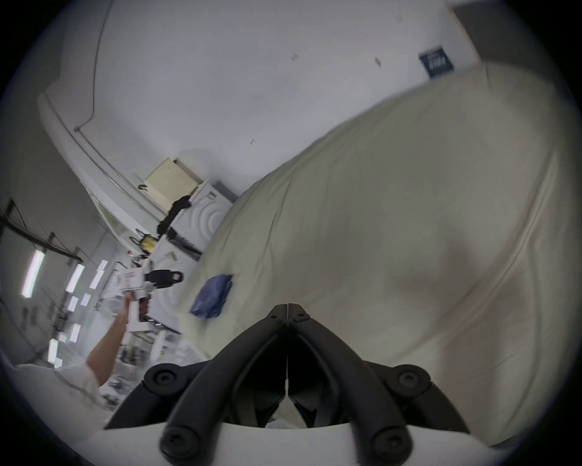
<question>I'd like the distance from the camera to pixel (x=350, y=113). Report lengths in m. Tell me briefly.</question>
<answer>From the viewpoint of this photo, pixel (x=350, y=113) is 0.839m away.</answer>
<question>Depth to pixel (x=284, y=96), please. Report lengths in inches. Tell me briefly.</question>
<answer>The estimated depth of pixel (x=284, y=96) from the camera is 33.9in.</answer>
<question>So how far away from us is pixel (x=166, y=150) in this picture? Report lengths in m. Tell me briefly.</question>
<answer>Looking through the camera, pixel (x=166, y=150) is about 1.447m away.</answer>
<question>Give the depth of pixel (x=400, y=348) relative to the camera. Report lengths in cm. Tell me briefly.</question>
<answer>The range from the camera to pixel (x=400, y=348) is 16.5cm.</answer>
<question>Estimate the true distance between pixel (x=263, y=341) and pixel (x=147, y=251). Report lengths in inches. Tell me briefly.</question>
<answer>In the real scene, pixel (x=263, y=341) and pixel (x=147, y=251) are separated by 57.6in, point to point.</answer>
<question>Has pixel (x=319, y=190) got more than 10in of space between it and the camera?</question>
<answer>Yes.</answer>
